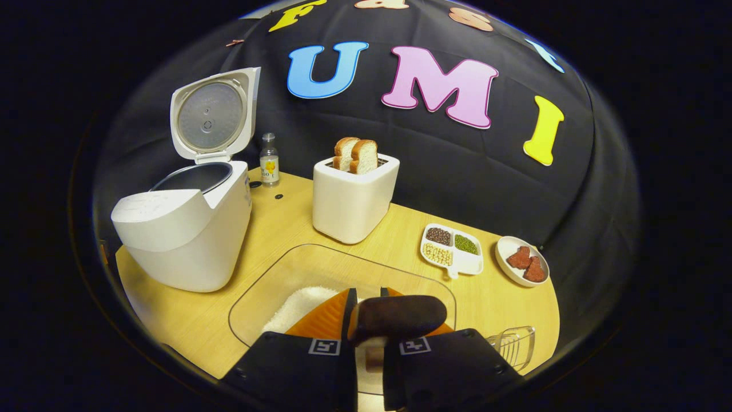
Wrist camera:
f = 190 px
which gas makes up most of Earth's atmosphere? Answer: Nitrogen
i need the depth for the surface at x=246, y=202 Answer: 31.7 cm
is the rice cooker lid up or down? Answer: The rice cooker's lid is up, so it's open.
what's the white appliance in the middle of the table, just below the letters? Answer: It's a toaster with slices of bread sticking out of the top.
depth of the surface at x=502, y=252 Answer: 38.5 cm
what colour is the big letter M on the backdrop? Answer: The letter M is pink.
